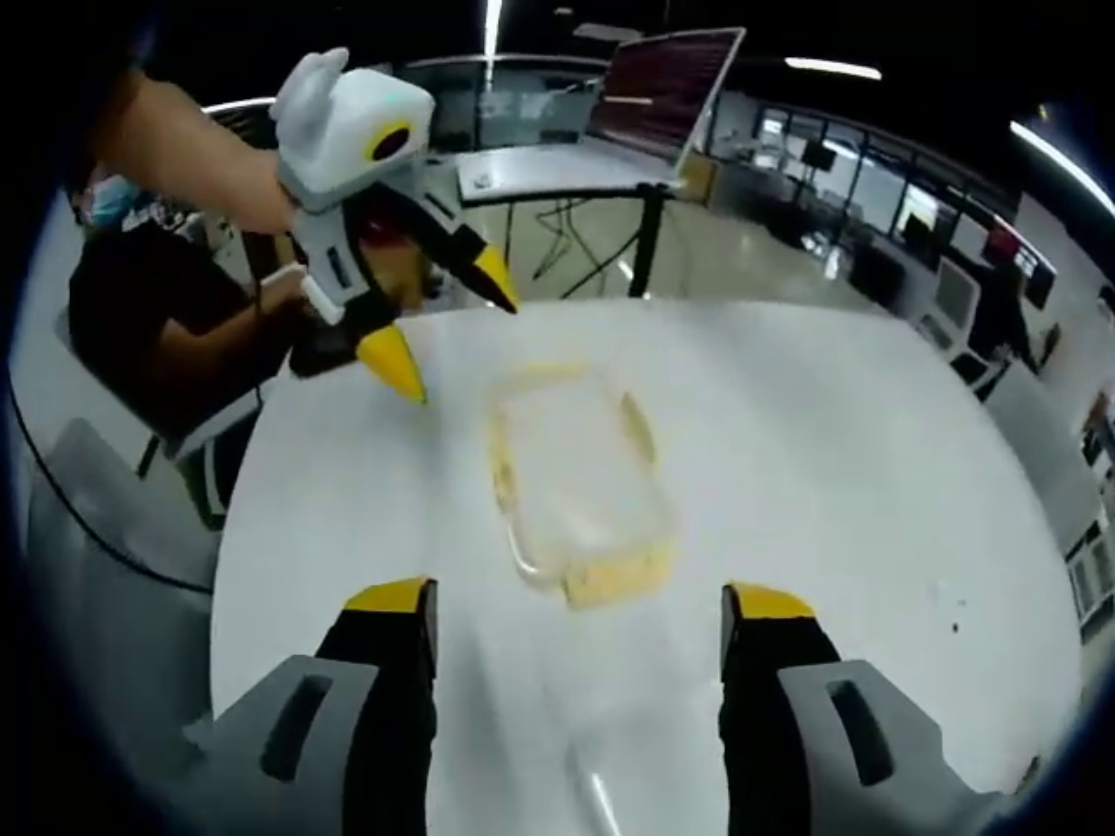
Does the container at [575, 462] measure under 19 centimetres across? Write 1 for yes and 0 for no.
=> 1
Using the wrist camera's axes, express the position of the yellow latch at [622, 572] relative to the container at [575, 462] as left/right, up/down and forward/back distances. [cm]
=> 2.8 centimetres to the right, 6.1 centimetres down and 5.4 centimetres back
